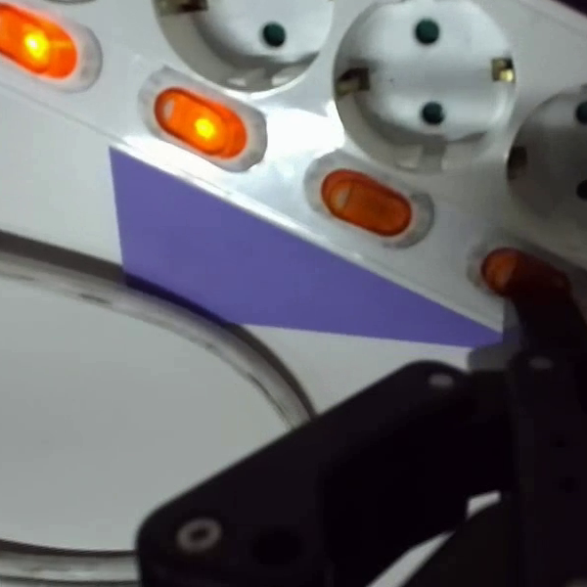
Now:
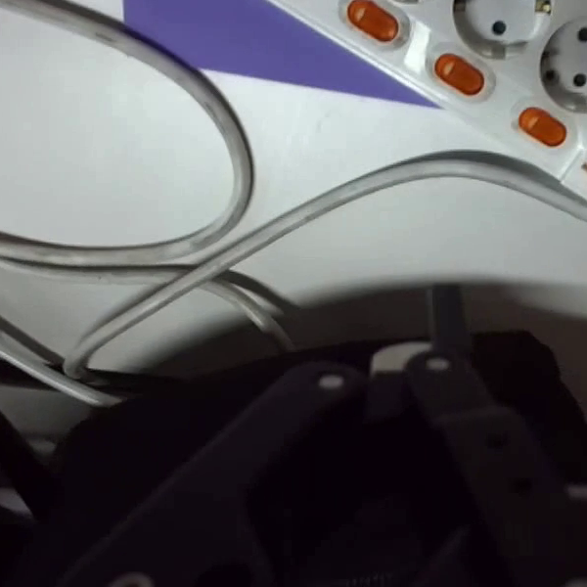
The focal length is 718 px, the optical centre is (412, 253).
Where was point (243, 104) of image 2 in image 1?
[305, 368]
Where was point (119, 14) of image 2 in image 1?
[118, 260]
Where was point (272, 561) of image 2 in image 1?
on the gripper
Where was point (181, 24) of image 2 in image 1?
[207, 268]
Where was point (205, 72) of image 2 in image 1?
[248, 328]
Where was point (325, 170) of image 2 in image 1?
hidden
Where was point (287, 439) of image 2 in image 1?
on the gripper
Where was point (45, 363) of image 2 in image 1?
out of view
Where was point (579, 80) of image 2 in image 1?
out of view
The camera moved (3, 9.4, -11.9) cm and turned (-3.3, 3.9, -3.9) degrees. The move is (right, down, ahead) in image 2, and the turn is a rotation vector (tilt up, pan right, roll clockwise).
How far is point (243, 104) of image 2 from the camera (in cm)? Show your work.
In image 1: (305, 368)
Lens distortion: small
Corrected for the turn = (305, 368) rotated by (3.3, -3.9, 3.9) degrees = (249, 318)
Parallax in y = 318 - 104 = 214 px
Pixels from centre = 318 - 253 = 65 px
Depth = (focal length * move down - pixels from centre * move ahead) / parallax = (718 * 9.4 - 65 * (-11.9)) / 214 = (6749.2 - (-773.5)) / 214 = 7522.7 / 214 = 35.2 cm
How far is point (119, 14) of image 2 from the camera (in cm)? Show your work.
In image 1: (118, 260)
Lens distortion: small
Corrected for the turn = (118, 260) rotated by (3.3, -3.9, 3.9) degrees = (60, 196)
Parallax in y = 196 - 14 = 182 px
Pixels from centre = 196 - 253 = -57 px
Depth = (focal length * move down - pixels from centre * move ahead) / parallax = (718 * 9.4 - (-57) * (-11.9)) / 182 = (6749.2 - 678.3) / 182 = 6070.9 / 182 = 33.4 cm
